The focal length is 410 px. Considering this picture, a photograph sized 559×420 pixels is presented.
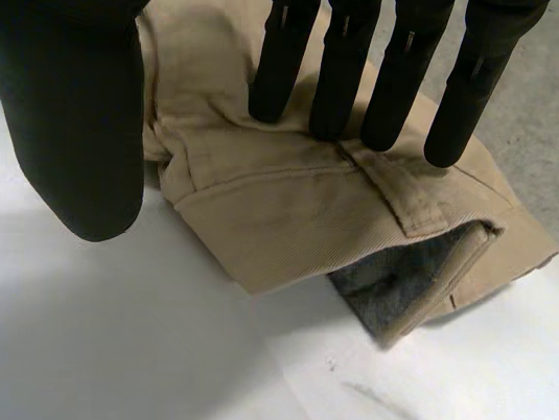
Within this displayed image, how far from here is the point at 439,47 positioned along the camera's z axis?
61.4 centimetres

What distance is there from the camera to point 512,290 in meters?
0.309

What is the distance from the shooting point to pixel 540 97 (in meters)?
0.538

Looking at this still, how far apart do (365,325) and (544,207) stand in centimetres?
48.7

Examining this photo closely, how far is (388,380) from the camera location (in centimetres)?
17.0

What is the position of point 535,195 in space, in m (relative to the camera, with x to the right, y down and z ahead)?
(0.350, -0.019, 0.552)

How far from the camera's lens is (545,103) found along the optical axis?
535 millimetres

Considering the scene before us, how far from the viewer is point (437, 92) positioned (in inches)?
24.46

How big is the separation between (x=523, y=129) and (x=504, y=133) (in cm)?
2.5

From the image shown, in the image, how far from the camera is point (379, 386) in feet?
0.542

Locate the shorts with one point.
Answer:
[293, 206]

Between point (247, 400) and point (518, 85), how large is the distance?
1.929ft

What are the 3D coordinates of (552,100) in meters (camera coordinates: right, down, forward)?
(0.358, -0.144, 0.530)

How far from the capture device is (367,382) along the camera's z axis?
0.162m
